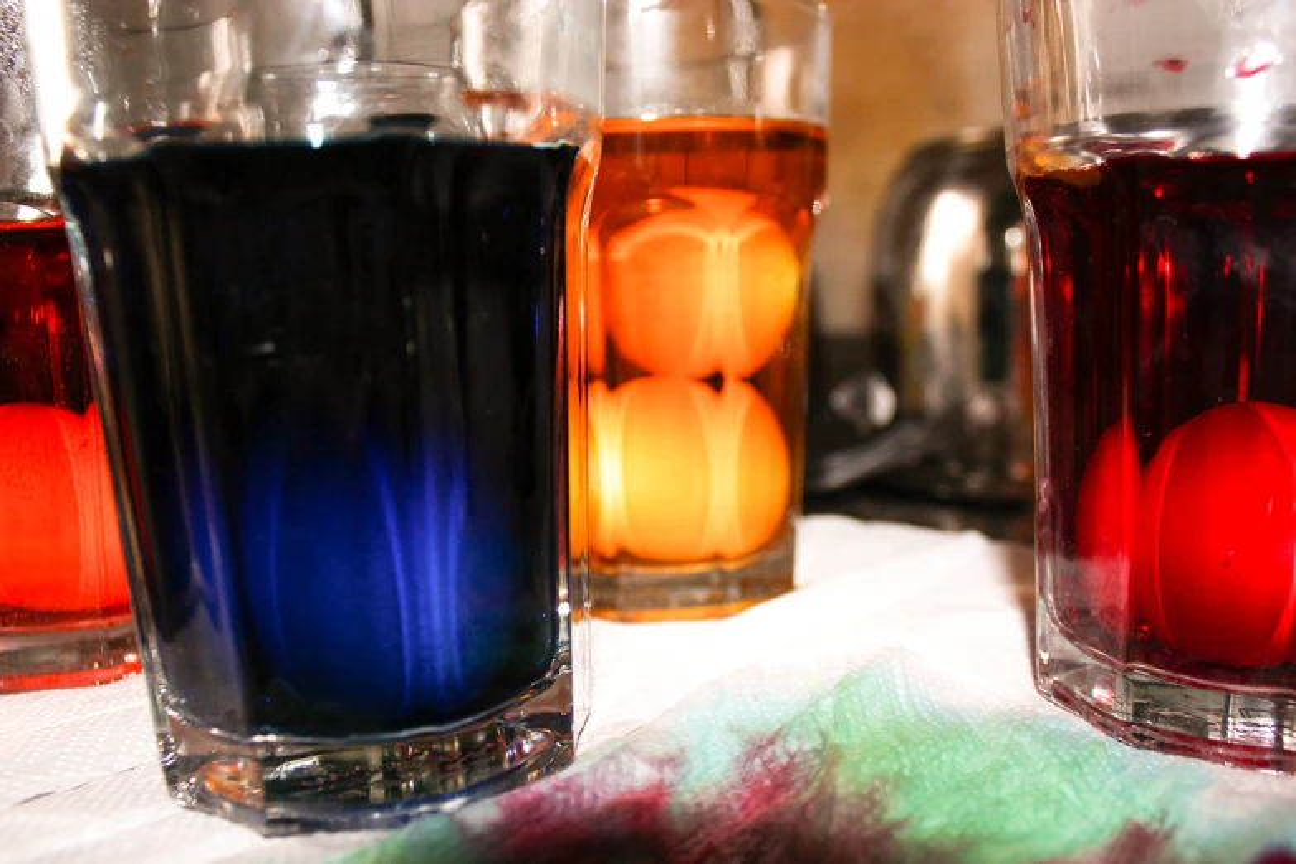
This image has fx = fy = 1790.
(1) Depth-wise, the glass base seen at 364,768 or the egg in orange liquid seen at 684,470: which comes first?
Solution: The glass base.
(2) Depth-wise, the blue liquid seen at 338,421 or the orange liquid seen at 699,336: which comes first?
Solution: The blue liquid.
(3) How far off is the egg in orange liquid seen at 684,470 from the blue liquid seen at 338,421?
Solution: ~0.128 m
(4) The egg in orange liquid seen at 684,470: how wide?
Solution: 0.043 m, roughly.
(5) What would a ruler say the glass base seen at 364,768 is, lengthwise?
Solution: I'd put the glass base seen at 364,768 at 0.070 m.
